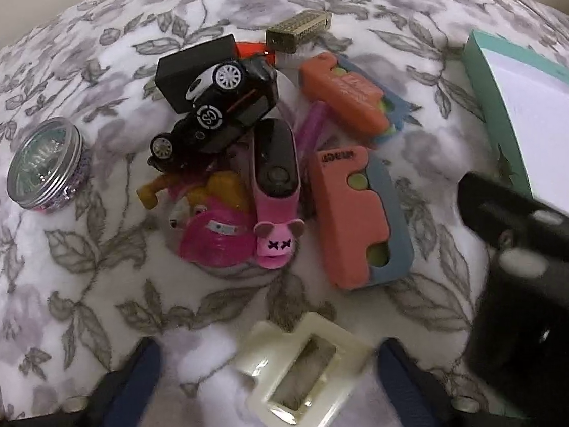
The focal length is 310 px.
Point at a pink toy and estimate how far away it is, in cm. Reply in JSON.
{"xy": [274, 169], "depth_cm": 11.7}
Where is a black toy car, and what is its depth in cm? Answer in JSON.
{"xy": [232, 93], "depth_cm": 11.0}
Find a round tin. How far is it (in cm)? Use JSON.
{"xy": [47, 171], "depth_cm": 16.7}
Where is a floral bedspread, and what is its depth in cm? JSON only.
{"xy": [13, 308], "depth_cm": 17.3}
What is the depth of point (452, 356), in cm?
13.4
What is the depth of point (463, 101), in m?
0.169
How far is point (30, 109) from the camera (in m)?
0.234
